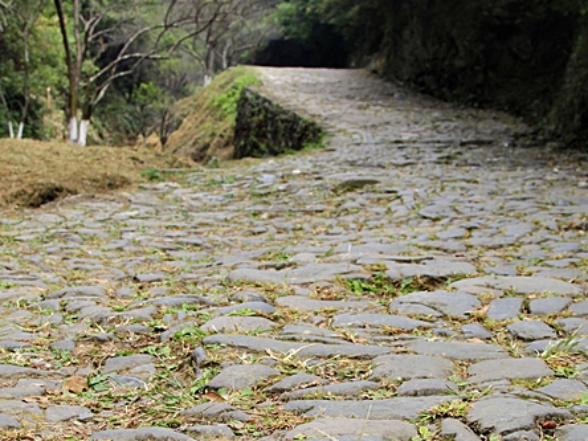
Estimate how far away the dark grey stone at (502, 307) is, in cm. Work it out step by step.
Opposite edges: (487, 309), (521, 308)
Real size ≈ 18.5 cm
Size in pixels = √((521 − 487)² + (309 − 308)²) = 34 px
Focal length ≈ 810 px
Depth = focal length × real size / size in pixels = 810 × 18.5 / 34 = 440.7 cm
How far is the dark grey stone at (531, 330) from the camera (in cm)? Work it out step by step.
Opposite edges: (507, 330), (554, 330)
Real size ≈ 23.2 cm
Size in pixels = 554 − 507 = 47 px
Depth = focal length × real size / size in pixels = 810 × 23.2 / 47 = 399.8 cm
